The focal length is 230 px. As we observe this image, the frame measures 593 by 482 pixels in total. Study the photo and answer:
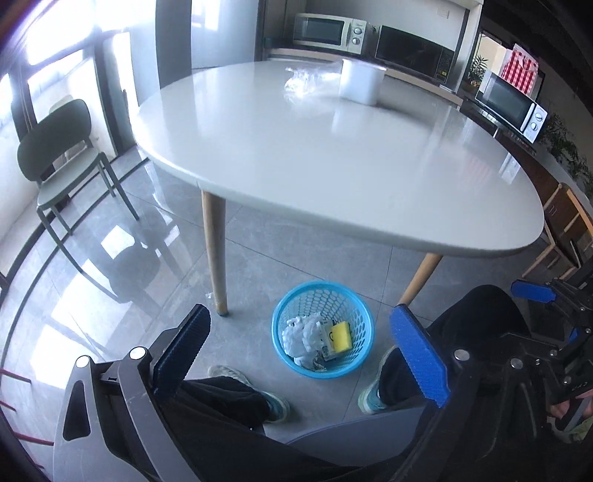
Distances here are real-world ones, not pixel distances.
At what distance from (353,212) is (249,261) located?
0.869 m

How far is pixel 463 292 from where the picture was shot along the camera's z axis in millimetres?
904

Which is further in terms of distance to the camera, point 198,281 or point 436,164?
point 198,281

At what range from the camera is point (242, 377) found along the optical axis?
23.93 inches

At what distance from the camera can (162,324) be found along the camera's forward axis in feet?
2.390

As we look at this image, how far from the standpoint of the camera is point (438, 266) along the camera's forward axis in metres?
0.996

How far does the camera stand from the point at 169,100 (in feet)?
0.762

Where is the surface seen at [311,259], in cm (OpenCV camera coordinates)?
(5.4, 6.1, 97.5)

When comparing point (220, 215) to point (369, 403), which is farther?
point (369, 403)

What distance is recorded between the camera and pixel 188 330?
8.1 centimetres

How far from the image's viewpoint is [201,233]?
40.01 inches

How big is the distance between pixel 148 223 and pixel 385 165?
4.070 ft

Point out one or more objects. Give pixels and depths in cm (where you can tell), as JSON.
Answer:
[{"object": "yellow sponge", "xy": [341, 330], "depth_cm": 64.6}, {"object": "clear crumpled wrapper", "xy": [304, 83]}, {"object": "green chair", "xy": [55, 156]}, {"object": "white table", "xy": [333, 174], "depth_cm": 13.3}, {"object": "white container", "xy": [361, 84], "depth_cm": 23.5}, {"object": "blue mesh basket", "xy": [335, 298]}]

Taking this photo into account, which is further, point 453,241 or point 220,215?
point 220,215

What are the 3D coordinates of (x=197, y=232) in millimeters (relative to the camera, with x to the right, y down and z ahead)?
(-489, -64, 1021)

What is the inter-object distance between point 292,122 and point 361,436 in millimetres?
398

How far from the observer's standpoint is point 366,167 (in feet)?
0.471

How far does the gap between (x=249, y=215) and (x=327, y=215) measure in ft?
3.426
